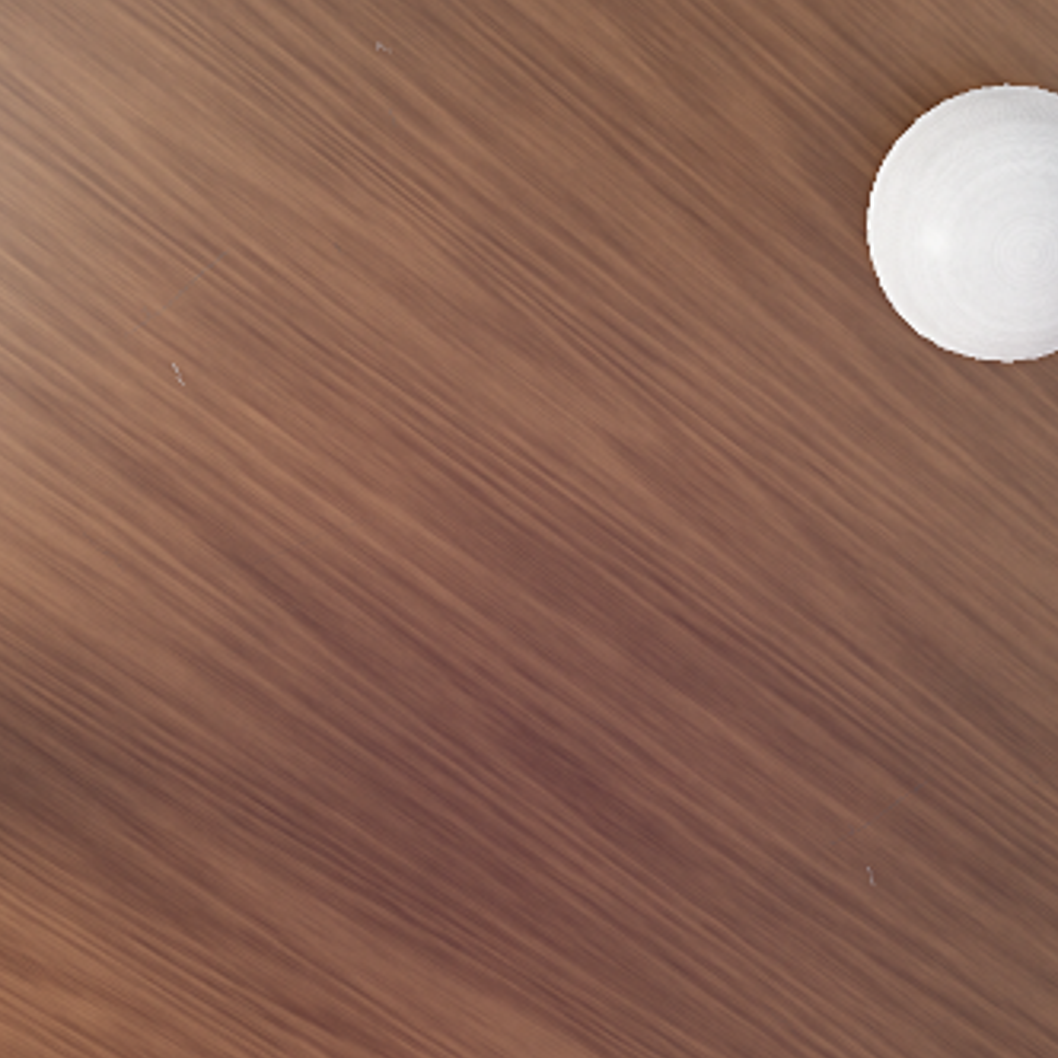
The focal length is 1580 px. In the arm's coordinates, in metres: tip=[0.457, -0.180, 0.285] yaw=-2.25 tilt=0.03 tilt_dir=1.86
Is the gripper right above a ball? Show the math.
Ball: at (1005, 224)
Where the gripper would land: (676, 238)
Gap right in the picture ≈ 0.065 m
Gap up in the picture ≈ 0.013 m
Picture right, in the arm's axes = (cos(yaw), sin(yaw)) = (cos(-2.25), sin(-2.25)) = (-0.628, -0.778)
Picture up, in the arm's axes = (-sin(yaw), cos(yaw)) = (0.778, -0.628)
Move = gap right × picture right + gap up × picture up = 0.065 × (-0.628, -0.778) + 0.013 × (0.778, -0.628) = (-0.031, -0.059) m
New position = tip + move = (0.457, -0.180) + (-0.031, -0.059) = (0.426, -0.239) m
Length of the move = √((-0.031)² + (-0.059)²) = 0.067 m
Lined up (within 0.02 m)? 0.067 ≥ 0.02, so no
